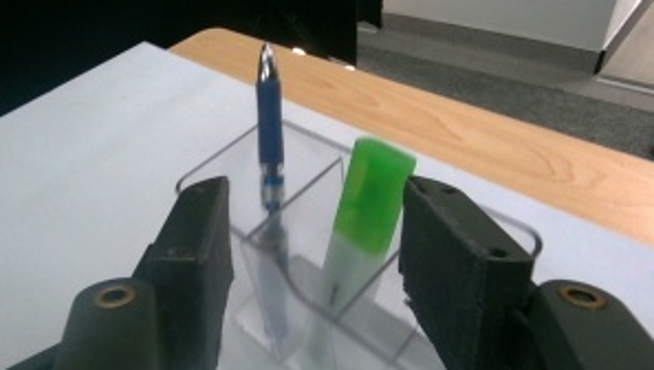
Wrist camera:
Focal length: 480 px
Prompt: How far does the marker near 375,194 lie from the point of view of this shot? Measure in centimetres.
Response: 18.3 centimetres

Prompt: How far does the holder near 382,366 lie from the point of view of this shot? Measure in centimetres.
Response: 15.1 centimetres

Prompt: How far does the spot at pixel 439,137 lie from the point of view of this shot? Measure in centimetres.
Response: 39.9 centimetres

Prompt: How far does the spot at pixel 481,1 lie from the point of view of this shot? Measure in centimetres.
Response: 161.7 centimetres

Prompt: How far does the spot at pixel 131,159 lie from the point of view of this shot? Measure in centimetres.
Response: 38.0 centimetres

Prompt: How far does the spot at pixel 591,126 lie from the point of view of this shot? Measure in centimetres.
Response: 137.8 centimetres

